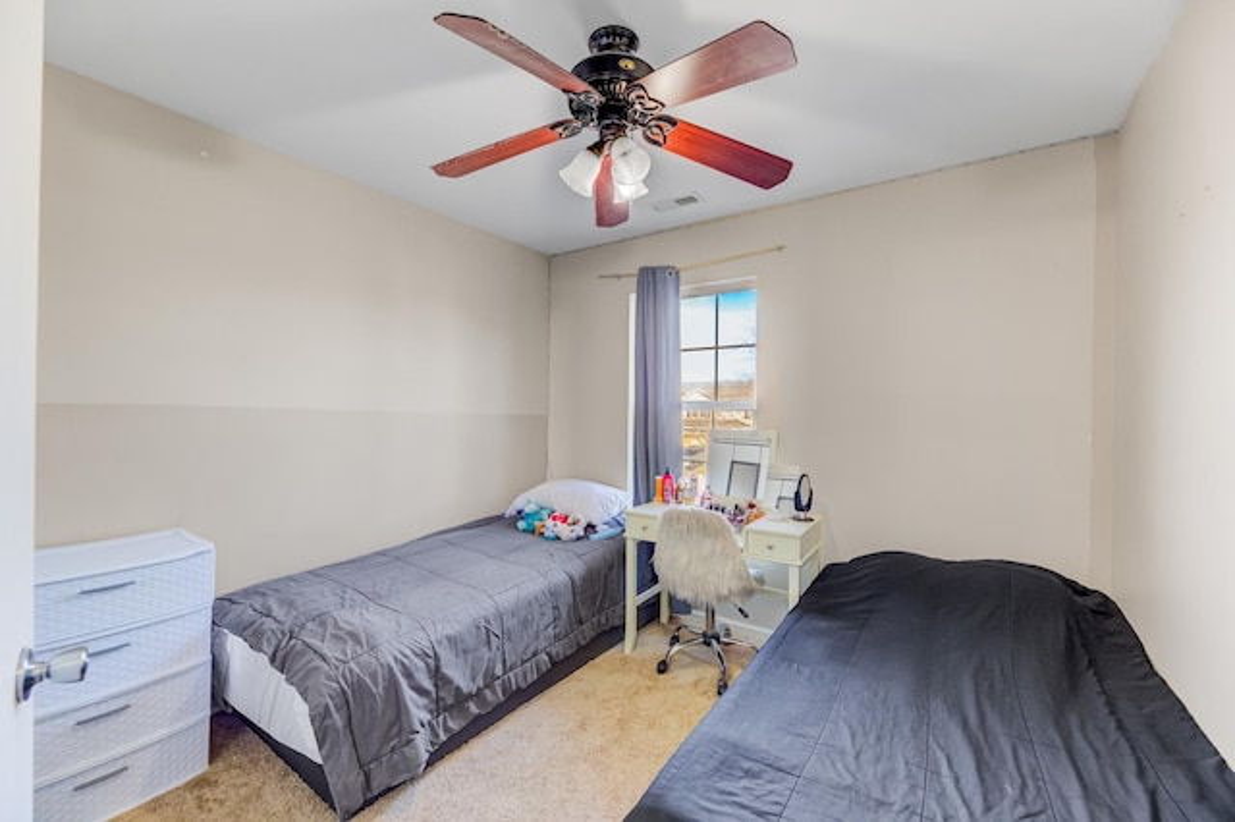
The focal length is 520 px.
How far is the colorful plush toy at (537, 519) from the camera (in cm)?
317.8
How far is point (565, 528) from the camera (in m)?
3.03
